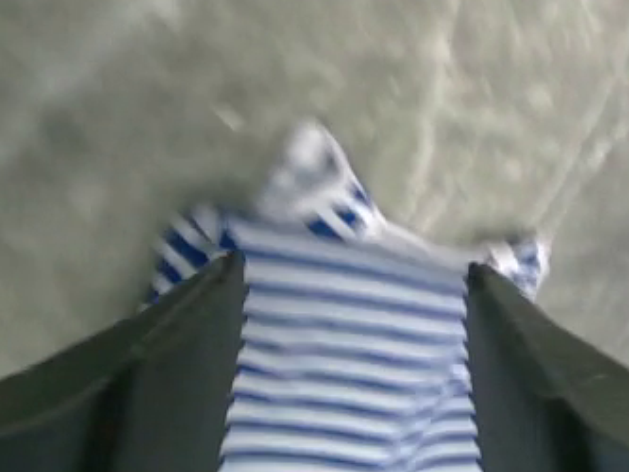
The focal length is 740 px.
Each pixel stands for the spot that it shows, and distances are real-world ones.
[INFO] spatial distance the spot at 391,465 to the spot at 72,265: 20 cm.
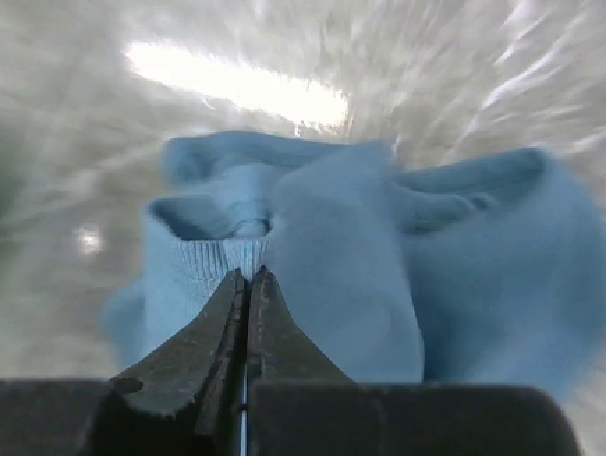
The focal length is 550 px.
[INFO] spatial distance the spot at 527,175 to the spot at 77,25: 26 cm.
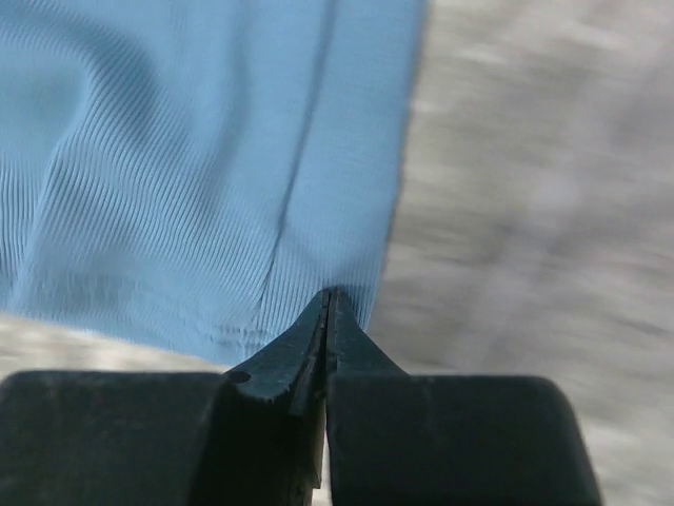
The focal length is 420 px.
[INFO] spatial distance the spot at 570,110 to the spot at 34,102: 17 cm.
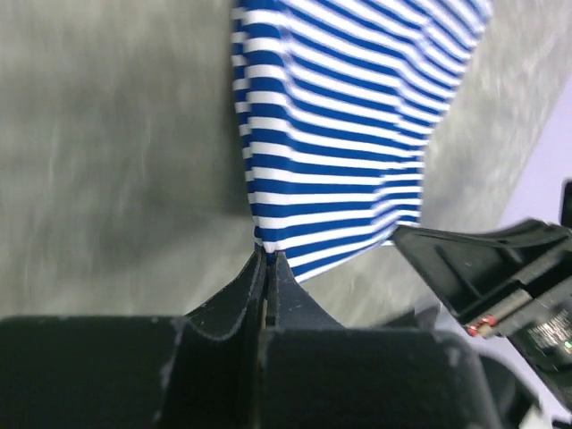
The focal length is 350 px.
[INFO] spatial distance the spot at 318,163 to the spot at 37,73: 13 cm.
